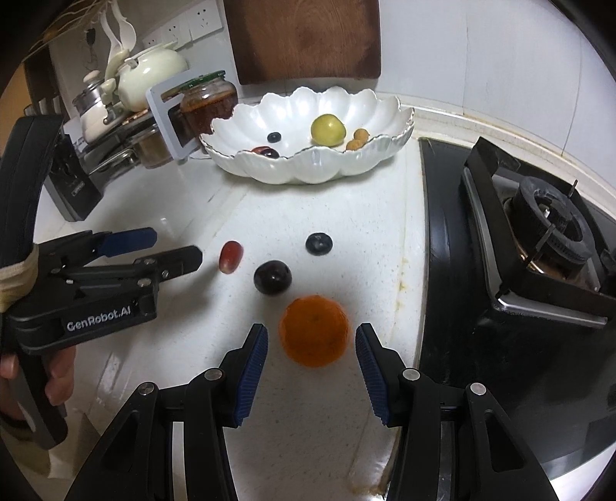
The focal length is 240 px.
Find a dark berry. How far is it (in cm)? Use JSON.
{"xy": [272, 277], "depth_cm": 17.0}
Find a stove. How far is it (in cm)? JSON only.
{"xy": [492, 284], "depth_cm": 14.9}
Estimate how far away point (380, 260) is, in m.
0.193
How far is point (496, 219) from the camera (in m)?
0.153
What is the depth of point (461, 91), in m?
0.264
